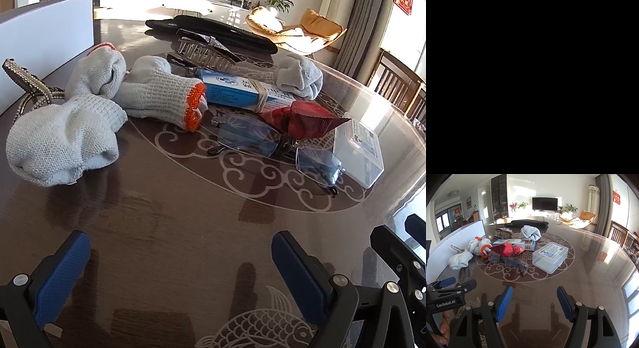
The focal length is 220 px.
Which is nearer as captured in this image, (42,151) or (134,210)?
(42,151)

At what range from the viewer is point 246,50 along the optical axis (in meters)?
0.413

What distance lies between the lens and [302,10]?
2088 mm

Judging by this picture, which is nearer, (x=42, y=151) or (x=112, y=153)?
(x=42, y=151)

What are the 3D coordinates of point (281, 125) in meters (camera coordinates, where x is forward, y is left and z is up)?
(0.204, -0.068, 0.046)

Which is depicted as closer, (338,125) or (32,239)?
(32,239)

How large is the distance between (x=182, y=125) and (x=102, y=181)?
0.260 feet

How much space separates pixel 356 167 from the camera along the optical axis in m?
0.202

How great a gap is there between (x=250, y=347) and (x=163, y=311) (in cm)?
5.4

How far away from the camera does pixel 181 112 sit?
16.9 cm

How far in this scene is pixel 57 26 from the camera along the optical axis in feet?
0.636

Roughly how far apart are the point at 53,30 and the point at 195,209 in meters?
0.294

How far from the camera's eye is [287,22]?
7.316 feet

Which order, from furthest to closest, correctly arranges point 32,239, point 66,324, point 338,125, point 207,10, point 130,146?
1. point 207,10
2. point 130,146
3. point 338,125
4. point 32,239
5. point 66,324

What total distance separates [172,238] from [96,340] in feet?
0.251

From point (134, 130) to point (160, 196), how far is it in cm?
7.3

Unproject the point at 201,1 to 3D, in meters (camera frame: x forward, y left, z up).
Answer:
(2.088, 0.052, 2.076)

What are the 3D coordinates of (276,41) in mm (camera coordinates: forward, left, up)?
(1474, -539, 1018)

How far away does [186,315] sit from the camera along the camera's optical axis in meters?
0.100

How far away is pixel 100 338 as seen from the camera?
79mm

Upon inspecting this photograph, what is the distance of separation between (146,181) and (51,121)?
3.03 inches

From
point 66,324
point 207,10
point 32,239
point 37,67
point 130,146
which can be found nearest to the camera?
point 66,324

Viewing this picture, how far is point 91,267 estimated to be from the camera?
0.337ft
